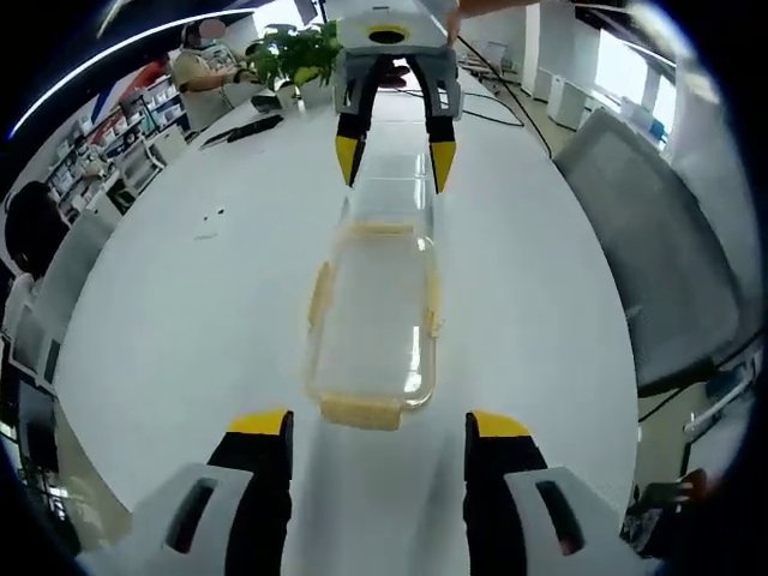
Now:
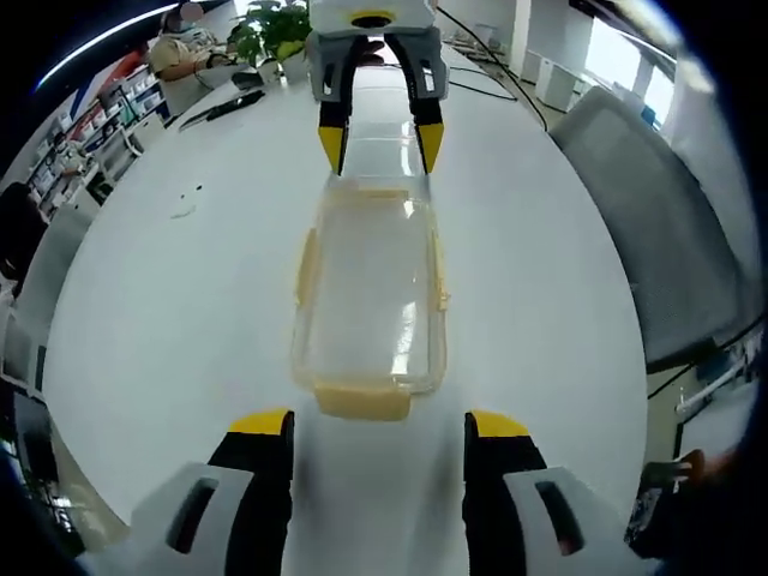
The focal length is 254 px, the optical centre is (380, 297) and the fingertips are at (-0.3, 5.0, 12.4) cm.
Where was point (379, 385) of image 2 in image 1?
[376, 400]
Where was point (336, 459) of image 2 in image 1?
[341, 462]
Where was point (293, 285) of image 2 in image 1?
[306, 310]
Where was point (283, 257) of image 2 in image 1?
[299, 285]
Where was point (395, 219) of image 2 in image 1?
[401, 252]
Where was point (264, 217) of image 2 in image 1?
[282, 246]
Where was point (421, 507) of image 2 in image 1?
[423, 509]
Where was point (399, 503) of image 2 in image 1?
[401, 507]
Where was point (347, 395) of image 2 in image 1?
[348, 407]
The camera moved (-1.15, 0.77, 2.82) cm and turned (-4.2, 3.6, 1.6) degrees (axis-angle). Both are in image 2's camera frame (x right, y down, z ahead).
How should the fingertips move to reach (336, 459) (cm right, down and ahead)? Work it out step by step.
Match in image 1: (341, 462)
Lens distortion: too large to triangulate
Estimated depth ≈ 14.8 cm
Right of the camera ≈ -3.0 cm
Down from the camera ≈ 11.2 cm
From the fingertips = (right, down, depth) - fingertips = (-3.0, 11.2, 14.8) - (-0.3, 5.0, 12.4) = (-2.7, 6.2, 2.4) cm
If I closed now, would that point be between the fingertips? no
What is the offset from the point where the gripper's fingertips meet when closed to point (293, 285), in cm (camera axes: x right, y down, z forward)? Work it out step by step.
Match in image 1: (306, 310)
Lens distortion: small
Without the rotation = (306, 310) rotated by (4.2, -3.6, -1.6) degrees = (289, 294)
Parallax in y = 294 - 285 = 9 px, too small to triangulate
Estimated depth ≈ 20.7 cm
Right of the camera ≈ -7.3 cm
Down from the camera ≈ -1.0 cm
From the fingertips = (right, down, depth) - fingertips = (-7.3, -1.0, 20.7) - (-0.3, 5.0, 12.4) = (-7.0, -6.0, 8.3) cm
If I closed now, would that point be between the fingertips? no
